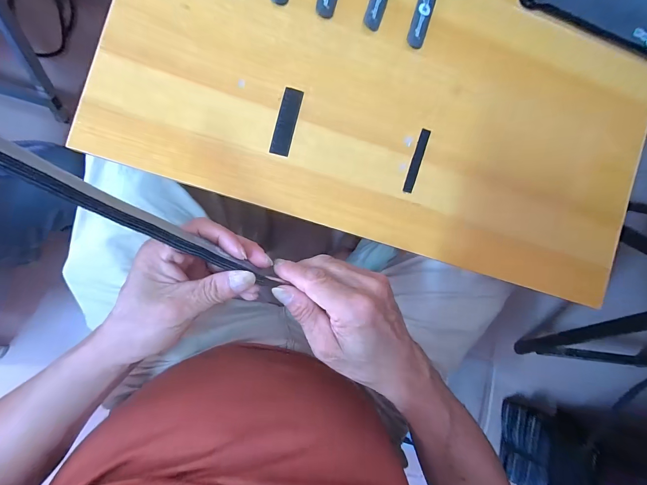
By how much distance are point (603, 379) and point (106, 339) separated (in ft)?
3.634

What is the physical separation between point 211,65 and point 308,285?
24.5 cm

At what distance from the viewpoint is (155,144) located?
0.982ft

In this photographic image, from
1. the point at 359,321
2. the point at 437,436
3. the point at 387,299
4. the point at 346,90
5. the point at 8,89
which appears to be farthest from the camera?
the point at 8,89

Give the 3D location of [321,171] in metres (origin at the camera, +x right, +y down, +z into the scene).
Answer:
(-0.002, -0.074, 0.318)

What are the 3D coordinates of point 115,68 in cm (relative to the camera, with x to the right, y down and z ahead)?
(-19.9, -16.6, 29.0)

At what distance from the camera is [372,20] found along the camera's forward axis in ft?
1.040

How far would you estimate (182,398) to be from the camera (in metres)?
0.264

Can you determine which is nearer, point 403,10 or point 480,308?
point 403,10

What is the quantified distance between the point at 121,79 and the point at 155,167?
8.9 cm

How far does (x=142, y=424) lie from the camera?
250mm

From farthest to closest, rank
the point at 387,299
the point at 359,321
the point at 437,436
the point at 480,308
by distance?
1. the point at 480,308
2. the point at 437,436
3. the point at 387,299
4. the point at 359,321

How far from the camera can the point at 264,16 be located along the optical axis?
0.308 m

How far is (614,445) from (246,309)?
40.59 inches

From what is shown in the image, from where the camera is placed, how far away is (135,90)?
0.296 meters

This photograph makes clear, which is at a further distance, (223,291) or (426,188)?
(426,188)

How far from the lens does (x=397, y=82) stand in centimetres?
32.3

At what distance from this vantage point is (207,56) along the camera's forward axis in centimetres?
30.5

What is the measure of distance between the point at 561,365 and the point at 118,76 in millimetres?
1191

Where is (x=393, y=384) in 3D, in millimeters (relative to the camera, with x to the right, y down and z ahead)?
(57, 115, 246)

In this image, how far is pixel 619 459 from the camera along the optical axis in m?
0.768

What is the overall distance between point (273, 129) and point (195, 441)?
28.2 centimetres

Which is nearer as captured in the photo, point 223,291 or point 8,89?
point 223,291
